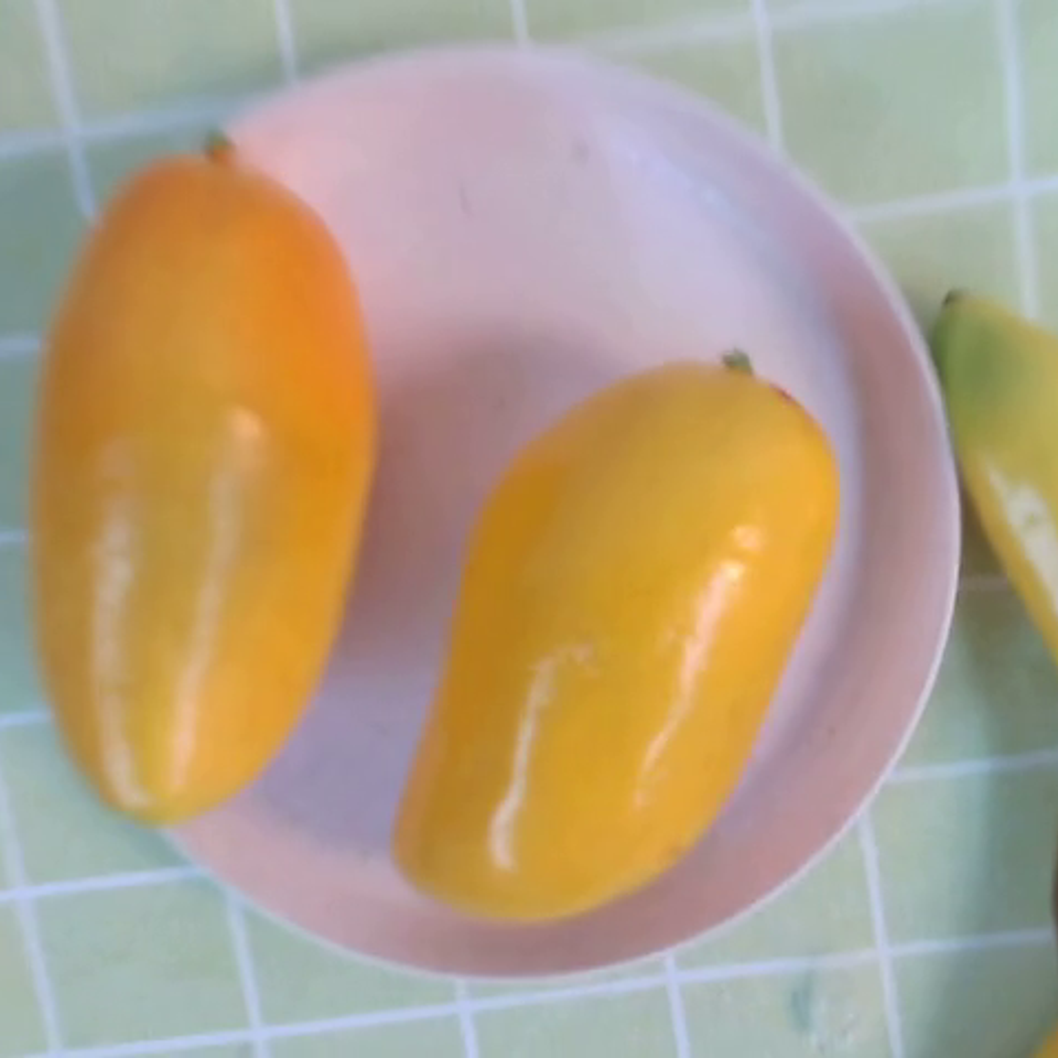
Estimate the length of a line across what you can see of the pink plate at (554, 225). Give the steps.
Real span ≈ 20.3 cm
Edge pixels: (545, 973), (616, 70)
Apparent span = √((616 − 545)² + (973 − 70)²) = 906 px
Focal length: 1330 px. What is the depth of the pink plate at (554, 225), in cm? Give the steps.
Depth = focal length × real span ÷ apparent span = 1330 × 20.3 ÷ 906 = 29.8 cm
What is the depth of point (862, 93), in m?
0.291
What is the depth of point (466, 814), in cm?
25.4
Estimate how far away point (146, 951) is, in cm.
31.8
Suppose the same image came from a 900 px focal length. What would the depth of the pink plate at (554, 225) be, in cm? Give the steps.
Depth = focal length × real span ÷ apparent span = 900 × 20.3 ÷ 906 = 20.2 cm
